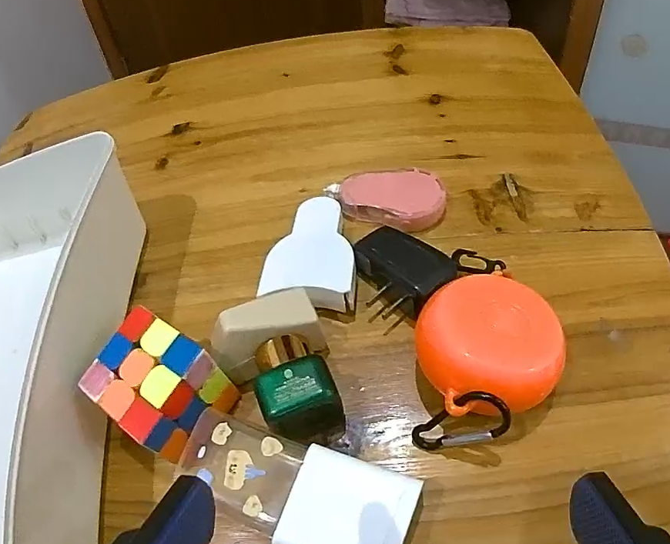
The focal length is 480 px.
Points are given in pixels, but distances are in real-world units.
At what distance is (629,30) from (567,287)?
695 millimetres

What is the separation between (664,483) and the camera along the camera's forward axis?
194 mm

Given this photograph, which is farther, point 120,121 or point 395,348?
point 120,121

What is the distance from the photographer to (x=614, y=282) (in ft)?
0.89

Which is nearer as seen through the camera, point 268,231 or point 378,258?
point 378,258

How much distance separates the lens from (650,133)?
82.7cm

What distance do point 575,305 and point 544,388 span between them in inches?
3.48

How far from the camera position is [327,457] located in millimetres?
204

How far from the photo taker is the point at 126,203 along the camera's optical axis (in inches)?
12.19

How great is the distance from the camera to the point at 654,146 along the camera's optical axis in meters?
0.85

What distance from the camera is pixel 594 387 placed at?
0.768ft

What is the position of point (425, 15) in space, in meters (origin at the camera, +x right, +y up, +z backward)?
(0.177, 0.572, -0.926)

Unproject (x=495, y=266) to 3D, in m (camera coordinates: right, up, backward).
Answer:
(0.092, 0.005, -0.263)

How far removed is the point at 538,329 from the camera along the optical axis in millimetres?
215

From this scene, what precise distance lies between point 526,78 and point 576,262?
0.760 ft

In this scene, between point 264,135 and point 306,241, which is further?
point 264,135

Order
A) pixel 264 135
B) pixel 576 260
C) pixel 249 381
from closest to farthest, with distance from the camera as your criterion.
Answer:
1. pixel 249 381
2. pixel 576 260
3. pixel 264 135

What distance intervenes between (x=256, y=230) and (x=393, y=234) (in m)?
0.10

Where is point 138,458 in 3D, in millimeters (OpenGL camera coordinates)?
(-118, -103, -245)

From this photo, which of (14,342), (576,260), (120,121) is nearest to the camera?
(576,260)

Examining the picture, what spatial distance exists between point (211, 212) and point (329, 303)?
0.442 feet

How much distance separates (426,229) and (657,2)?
2.375 feet

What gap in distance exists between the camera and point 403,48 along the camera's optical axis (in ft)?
1.53
